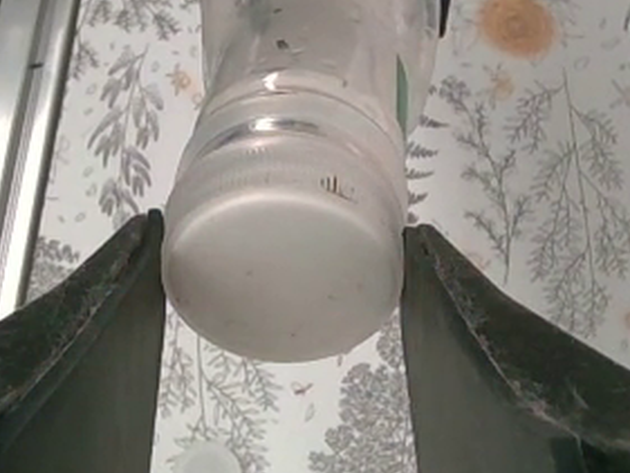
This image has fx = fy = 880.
- width (the cap at pixel x=283, y=223): 3.6cm.
- the cap at pixel x=283, y=223 distance from viewpoint: 13.2cm.
